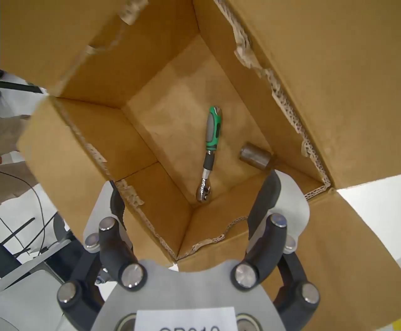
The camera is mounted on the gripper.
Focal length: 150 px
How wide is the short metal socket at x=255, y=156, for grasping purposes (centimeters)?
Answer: 3.7 centimeters
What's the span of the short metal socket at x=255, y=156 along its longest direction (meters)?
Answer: 0.056 meters
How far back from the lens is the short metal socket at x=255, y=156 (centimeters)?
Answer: 28.1 centimeters
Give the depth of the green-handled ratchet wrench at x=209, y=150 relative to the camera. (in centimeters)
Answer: 30.7 centimeters
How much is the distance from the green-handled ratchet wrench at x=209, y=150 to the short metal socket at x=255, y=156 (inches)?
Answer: 3.5 inches
